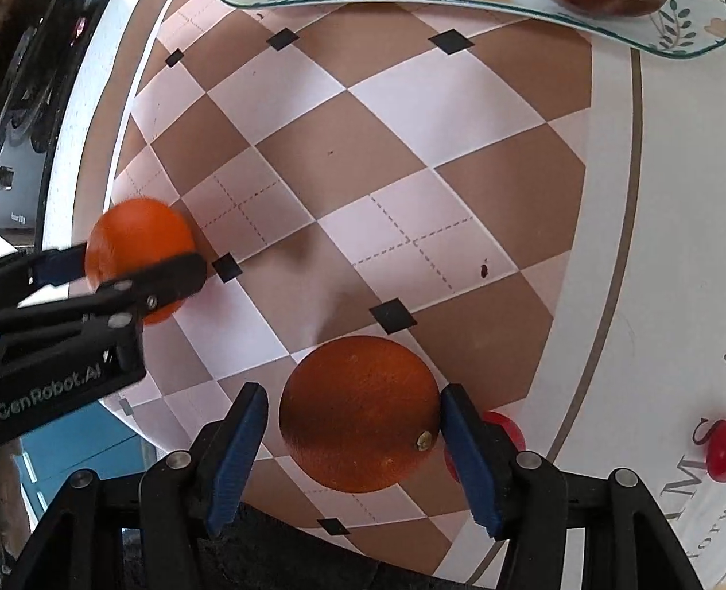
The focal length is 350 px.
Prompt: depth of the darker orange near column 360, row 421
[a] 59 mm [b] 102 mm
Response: [b]

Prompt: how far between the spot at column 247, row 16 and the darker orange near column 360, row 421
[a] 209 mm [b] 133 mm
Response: [a]

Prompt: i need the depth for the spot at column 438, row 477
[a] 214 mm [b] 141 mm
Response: [b]

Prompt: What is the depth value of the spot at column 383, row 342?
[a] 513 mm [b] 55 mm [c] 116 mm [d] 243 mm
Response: [c]

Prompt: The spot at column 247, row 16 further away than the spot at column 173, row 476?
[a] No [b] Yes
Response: [b]

